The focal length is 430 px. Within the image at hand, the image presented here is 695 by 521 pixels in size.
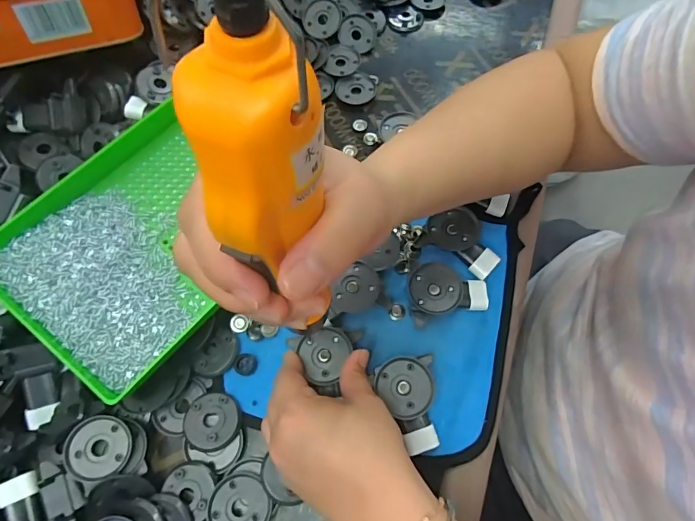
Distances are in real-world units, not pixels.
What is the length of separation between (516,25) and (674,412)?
1.429 ft

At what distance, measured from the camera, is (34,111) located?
36.3 cm

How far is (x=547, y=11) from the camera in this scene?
1.616ft

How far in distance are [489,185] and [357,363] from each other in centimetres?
15.2

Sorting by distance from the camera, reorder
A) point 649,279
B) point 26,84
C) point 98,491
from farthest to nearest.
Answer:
point 26,84 → point 98,491 → point 649,279

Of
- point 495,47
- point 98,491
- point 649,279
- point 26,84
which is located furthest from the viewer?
point 495,47

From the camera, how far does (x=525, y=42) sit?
477 millimetres

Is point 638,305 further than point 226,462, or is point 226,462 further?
point 226,462

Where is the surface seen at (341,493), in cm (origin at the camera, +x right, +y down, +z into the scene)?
(-0.3, 12.6, 23.0)

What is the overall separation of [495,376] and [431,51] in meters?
0.352

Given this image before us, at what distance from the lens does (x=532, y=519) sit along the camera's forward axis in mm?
402

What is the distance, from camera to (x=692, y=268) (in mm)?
228

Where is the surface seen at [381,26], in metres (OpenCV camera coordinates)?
(0.039, -0.267, 0.483)

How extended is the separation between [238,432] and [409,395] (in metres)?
0.129

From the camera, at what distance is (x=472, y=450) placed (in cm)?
30.1

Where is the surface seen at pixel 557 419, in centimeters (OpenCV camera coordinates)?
(16.9, 12.8, 34.1)

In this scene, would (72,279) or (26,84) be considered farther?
(26,84)

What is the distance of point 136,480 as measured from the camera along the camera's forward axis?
11.53 inches

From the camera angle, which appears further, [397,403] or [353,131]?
[353,131]

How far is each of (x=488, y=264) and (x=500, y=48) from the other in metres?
0.274

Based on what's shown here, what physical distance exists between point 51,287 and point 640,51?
1.348 feet

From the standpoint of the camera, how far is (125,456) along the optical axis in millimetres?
301

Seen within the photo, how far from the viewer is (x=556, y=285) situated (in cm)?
40.7
